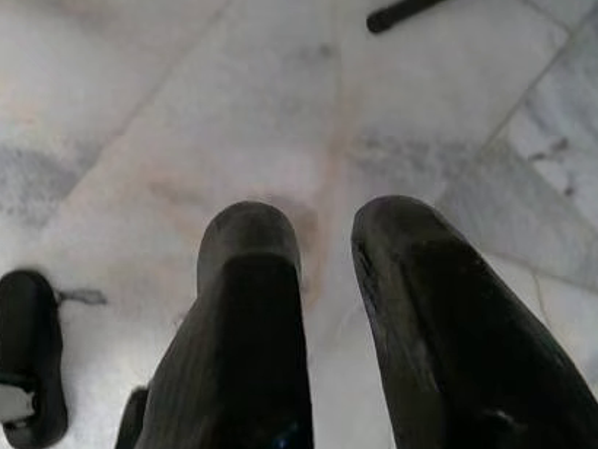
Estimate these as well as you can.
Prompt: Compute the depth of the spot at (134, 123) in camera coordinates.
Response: Approx. 0.635 m.

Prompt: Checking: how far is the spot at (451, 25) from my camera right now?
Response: Approx. 0.642 m.

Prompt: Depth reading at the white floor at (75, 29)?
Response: Approx. 0.631 m.

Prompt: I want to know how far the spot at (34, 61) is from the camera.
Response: Approx. 0.629 m.

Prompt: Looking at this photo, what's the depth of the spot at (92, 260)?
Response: Approx. 0.635 m.

